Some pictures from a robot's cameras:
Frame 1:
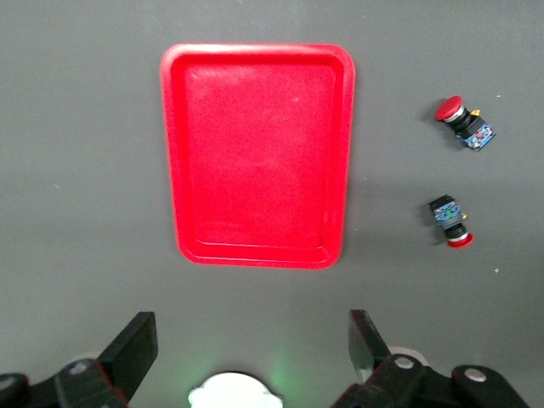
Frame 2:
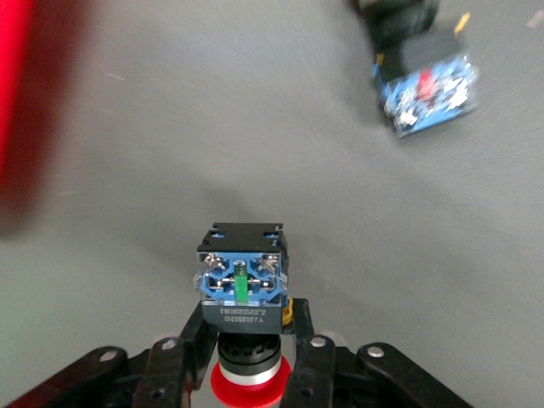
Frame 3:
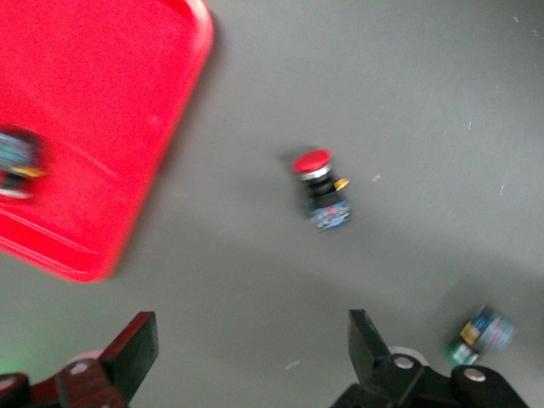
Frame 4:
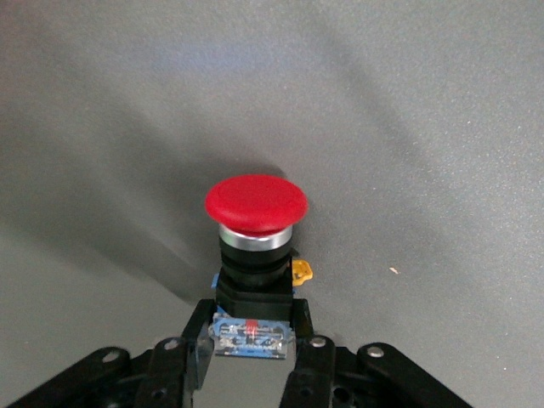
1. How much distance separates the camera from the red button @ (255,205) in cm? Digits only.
11.5
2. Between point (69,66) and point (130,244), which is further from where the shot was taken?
point (130,244)
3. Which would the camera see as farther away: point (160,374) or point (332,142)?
point (332,142)
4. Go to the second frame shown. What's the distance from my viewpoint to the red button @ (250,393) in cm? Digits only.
13.4
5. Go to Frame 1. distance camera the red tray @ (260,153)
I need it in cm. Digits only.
50.5
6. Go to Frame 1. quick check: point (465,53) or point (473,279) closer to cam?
point (465,53)
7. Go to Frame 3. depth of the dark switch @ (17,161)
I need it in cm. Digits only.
32.3
